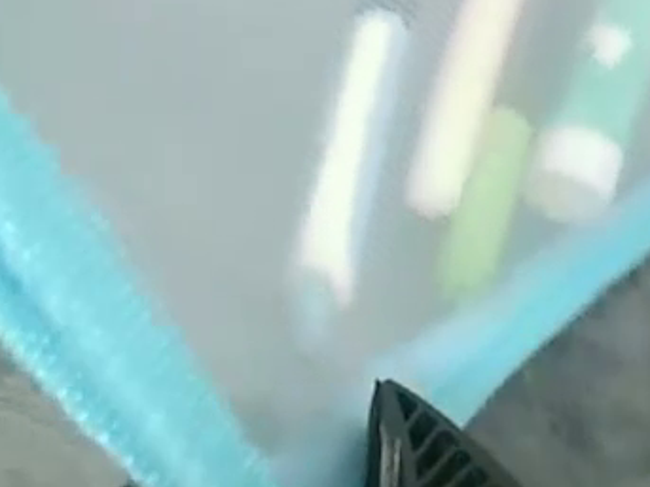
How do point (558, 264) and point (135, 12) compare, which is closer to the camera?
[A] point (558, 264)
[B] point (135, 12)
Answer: B
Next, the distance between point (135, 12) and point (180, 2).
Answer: 0.4 inches
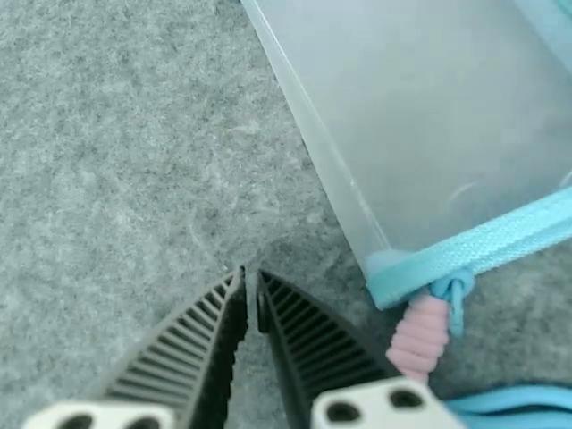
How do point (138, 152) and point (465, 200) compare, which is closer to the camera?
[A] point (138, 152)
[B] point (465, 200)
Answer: B
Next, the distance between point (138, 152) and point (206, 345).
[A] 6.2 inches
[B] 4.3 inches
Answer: B
